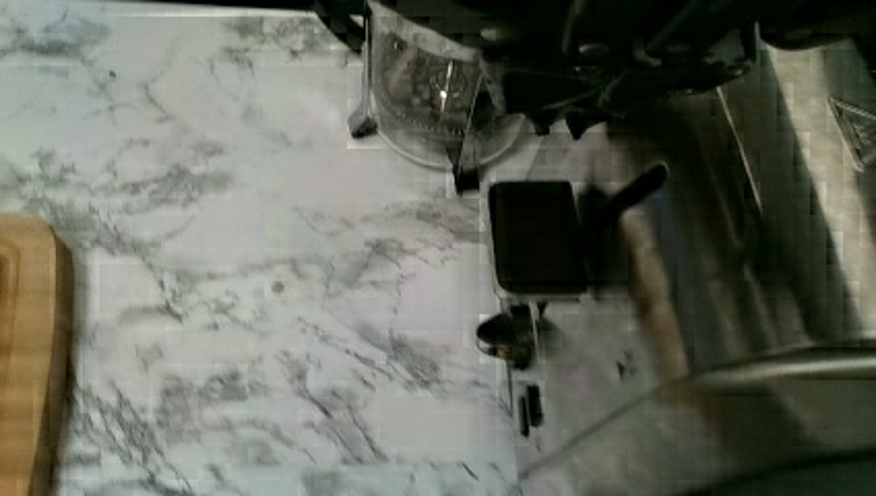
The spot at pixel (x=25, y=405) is two centimetres above the counter.
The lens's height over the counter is thirty centimetres.
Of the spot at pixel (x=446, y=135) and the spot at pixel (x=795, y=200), the spot at pixel (x=446, y=135) is lower.
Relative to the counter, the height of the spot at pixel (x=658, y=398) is fifteen centimetres.
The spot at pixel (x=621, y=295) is fifteen centimetres above the counter.
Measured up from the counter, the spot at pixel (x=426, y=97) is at five centimetres.
